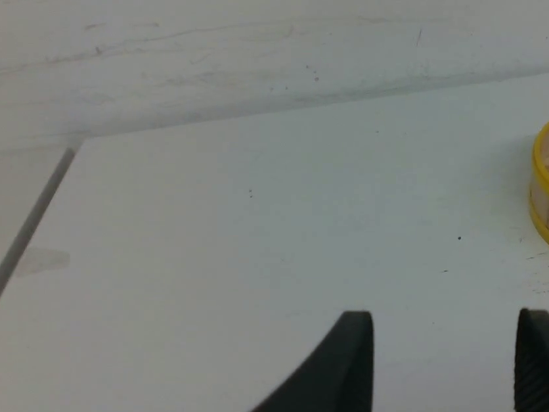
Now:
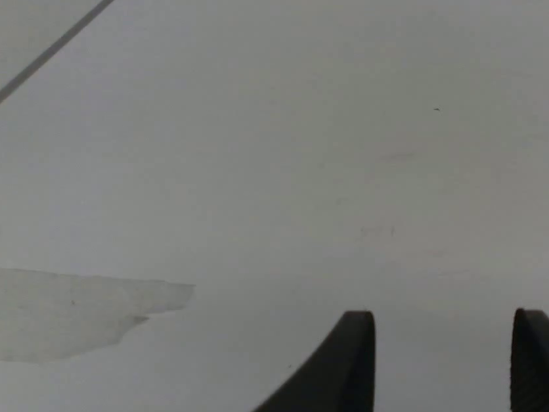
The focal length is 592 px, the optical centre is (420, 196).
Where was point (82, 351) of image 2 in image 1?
out of view
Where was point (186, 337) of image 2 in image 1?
out of view
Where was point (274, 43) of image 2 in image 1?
[158, 333]
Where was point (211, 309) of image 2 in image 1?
out of view
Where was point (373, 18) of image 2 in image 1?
[238, 280]
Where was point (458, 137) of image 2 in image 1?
hidden
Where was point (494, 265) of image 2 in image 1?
out of view
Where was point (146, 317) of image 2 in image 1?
out of view
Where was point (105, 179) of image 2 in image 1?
out of view
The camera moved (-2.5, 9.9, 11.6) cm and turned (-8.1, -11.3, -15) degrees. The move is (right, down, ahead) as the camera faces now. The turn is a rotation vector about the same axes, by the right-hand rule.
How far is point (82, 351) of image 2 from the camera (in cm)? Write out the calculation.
In image 1: out of view, so can't triangulate
Estimated depth ≈ 23.6 cm
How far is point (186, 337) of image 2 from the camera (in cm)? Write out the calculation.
In image 1: out of view, so can't triangulate
Estimated depth ≈ 24.1 cm
